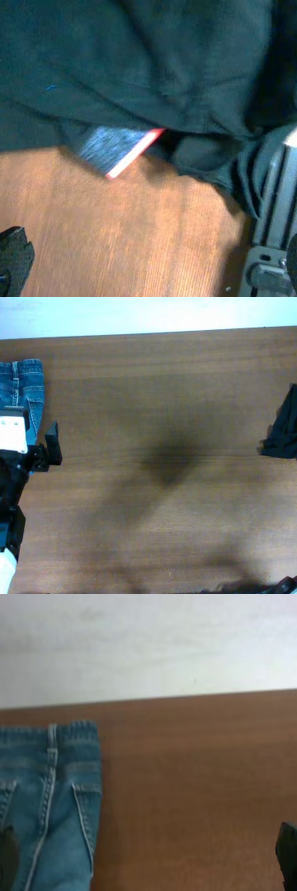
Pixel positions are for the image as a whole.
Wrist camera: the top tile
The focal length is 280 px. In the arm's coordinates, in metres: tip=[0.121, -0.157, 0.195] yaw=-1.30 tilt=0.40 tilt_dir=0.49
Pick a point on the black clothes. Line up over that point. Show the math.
Black clothes: at (102, 64)
Spot straight below the gripper: (176, 172)
Error right in the picture ≈ -0.069 m
Error up in the picture ≈ 0.098 m
Picture right, in the arm's axes = (cos(yaw), sin(yaw)) = (cos(-1.30), sin(-1.30)) = (0.267, -0.964)
Picture up, in the arm's axes = (-sin(yaw), cos(yaw)) = (0.964, 0.267)
Move = error right × picture right + error up × picture up = -0.069 × (0.267, -0.964) + 0.098 × (0.964, 0.267) = (0.076, 0.093) m
Goal = tip + move = (0.121, -0.157) + (0.076, 0.093) = (0.197, -0.064) m
Length of the move = √(0.076² + 0.093²) = 0.120 m
Already lined up (within 0.02 m)? 0.120 ≥ 0.02, so no
